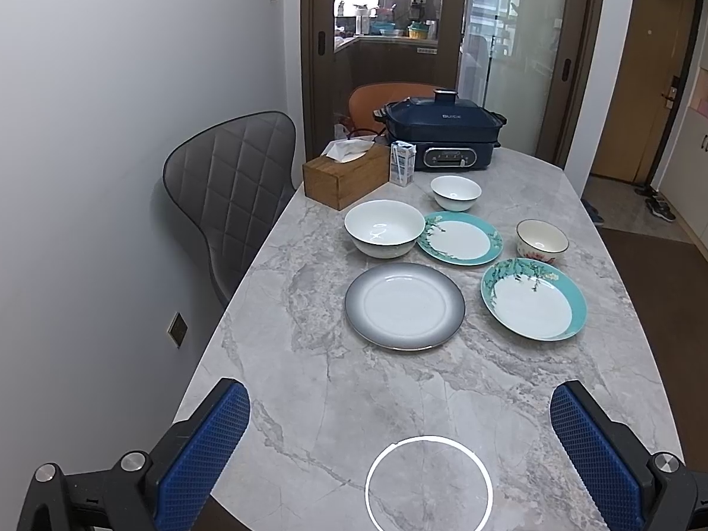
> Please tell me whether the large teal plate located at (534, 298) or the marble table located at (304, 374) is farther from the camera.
The large teal plate
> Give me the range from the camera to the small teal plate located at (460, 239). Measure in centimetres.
About 72.9 centimetres
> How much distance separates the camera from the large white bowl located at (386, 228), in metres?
About 0.756 metres
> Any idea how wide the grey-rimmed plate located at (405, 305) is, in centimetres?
About 19.9 centimetres
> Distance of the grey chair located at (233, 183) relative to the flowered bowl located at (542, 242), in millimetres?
About 898 millimetres
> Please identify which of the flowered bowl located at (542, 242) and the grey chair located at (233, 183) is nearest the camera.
The flowered bowl
